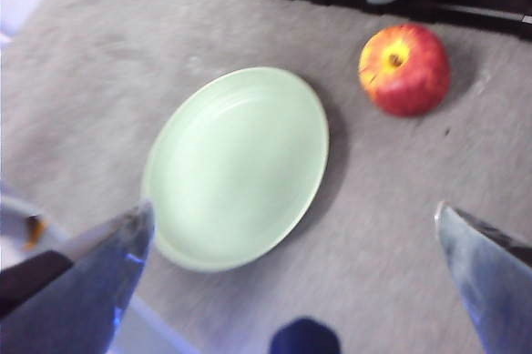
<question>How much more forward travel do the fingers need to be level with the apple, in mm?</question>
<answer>195mm</answer>
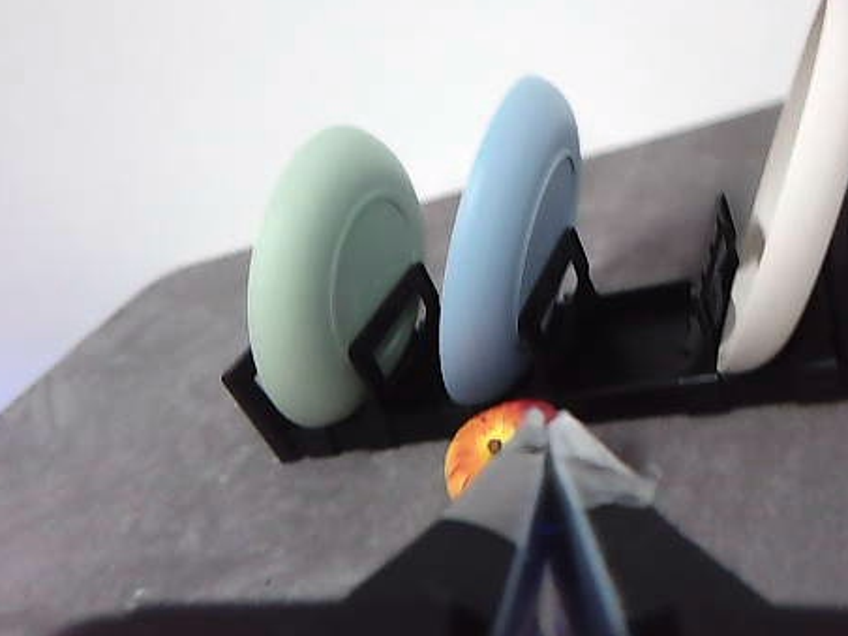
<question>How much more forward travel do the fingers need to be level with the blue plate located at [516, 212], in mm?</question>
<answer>289mm</answer>
